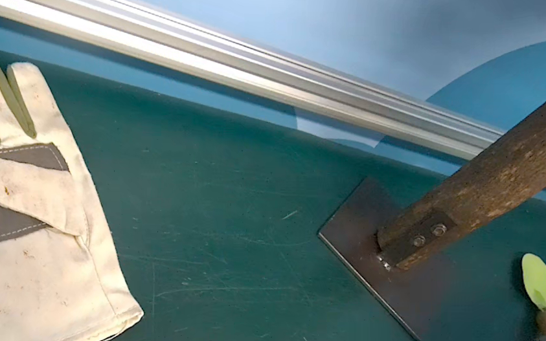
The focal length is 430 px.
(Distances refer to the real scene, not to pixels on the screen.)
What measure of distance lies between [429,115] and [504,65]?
0.08 metres

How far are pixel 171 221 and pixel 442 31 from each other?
0.31 meters

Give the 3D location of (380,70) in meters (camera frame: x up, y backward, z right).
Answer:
(0.088, -0.524, 0.097)

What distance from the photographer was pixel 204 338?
1.054 ft

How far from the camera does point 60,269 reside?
0.28 m

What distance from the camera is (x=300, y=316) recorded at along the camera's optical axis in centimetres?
39.0

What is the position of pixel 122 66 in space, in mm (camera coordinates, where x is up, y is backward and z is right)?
(92, -414, -142)

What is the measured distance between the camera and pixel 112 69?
1.350ft

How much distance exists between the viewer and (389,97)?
20.92 inches

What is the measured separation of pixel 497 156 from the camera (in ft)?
1.41

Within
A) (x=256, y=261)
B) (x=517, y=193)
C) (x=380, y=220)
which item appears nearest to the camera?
(x=256, y=261)

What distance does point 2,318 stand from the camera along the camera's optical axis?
0.24m

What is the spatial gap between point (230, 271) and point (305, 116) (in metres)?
0.21

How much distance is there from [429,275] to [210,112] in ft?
0.92

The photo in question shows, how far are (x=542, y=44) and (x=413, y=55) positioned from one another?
12.1 centimetres

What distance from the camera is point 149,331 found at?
0.30m

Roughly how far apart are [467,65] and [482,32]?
34 millimetres

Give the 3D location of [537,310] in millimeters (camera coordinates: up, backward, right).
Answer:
(-159, -601, 290)

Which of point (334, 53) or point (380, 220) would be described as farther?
point (380, 220)

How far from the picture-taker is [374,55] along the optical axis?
50.8cm

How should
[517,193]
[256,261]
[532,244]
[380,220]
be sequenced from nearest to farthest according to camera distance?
[256,261], [517,193], [380,220], [532,244]

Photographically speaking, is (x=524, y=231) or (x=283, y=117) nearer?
(x=283, y=117)

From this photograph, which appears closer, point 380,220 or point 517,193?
point 517,193
